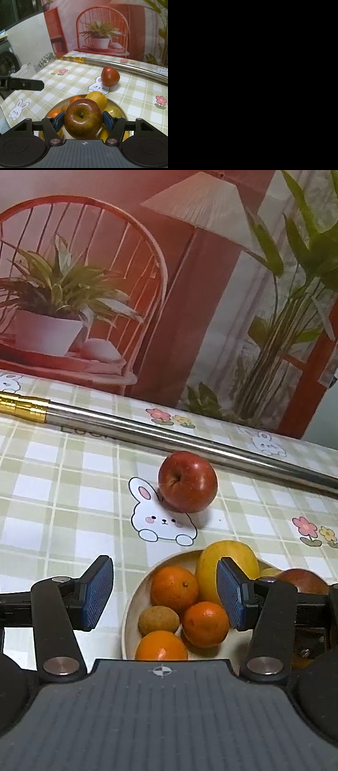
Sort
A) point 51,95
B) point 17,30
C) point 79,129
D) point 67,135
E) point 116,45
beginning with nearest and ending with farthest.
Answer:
point 79,129, point 67,135, point 51,95, point 116,45, point 17,30

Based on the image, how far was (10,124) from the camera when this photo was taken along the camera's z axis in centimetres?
23.3

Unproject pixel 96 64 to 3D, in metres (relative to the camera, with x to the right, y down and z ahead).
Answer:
(0.054, -0.088, 0.429)

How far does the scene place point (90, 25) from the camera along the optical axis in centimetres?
62.2

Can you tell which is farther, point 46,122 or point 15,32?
point 15,32

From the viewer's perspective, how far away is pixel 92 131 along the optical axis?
4.20 inches

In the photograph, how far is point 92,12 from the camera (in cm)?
54.2

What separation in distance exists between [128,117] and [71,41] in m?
0.77

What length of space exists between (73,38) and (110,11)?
0.39 meters

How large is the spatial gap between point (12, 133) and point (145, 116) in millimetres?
257

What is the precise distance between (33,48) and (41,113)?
1318 millimetres

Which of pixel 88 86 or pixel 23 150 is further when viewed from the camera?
pixel 88 86

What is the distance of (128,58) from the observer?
64.5 centimetres

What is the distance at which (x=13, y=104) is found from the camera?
1.029 feet

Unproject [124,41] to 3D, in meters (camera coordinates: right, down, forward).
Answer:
(0.278, -0.300, 0.585)

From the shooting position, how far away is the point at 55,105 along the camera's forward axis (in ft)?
0.78

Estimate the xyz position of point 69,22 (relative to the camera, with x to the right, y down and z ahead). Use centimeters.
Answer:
(-11.5, -50.8, 66.7)

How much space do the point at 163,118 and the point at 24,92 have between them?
504 mm

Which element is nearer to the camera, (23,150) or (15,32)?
(23,150)

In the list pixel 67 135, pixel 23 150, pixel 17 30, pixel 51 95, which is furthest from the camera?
pixel 17 30

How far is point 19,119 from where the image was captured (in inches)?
9.66

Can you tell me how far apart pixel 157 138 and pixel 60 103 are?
0.23 metres

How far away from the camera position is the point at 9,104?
1.030 feet
